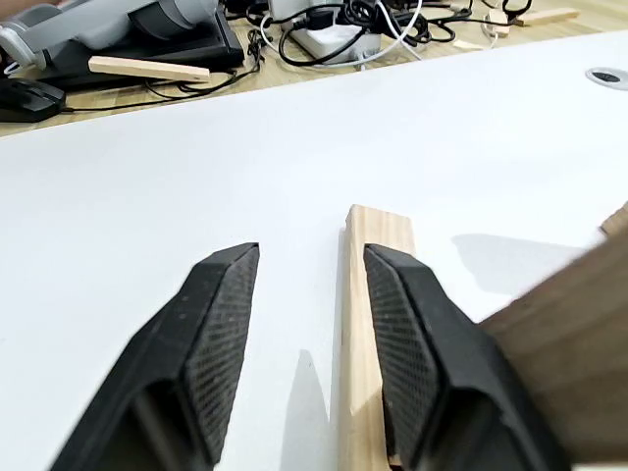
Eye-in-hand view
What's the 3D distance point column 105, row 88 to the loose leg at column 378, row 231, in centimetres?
43.7 centimetres.
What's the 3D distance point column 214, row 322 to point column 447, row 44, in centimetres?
56.4 centimetres.
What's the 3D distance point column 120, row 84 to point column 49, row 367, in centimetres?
39.3 centimetres.
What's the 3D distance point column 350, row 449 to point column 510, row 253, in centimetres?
14.8 centimetres.
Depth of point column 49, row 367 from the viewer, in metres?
0.158 metres.
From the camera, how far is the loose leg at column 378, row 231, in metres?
0.170 metres.
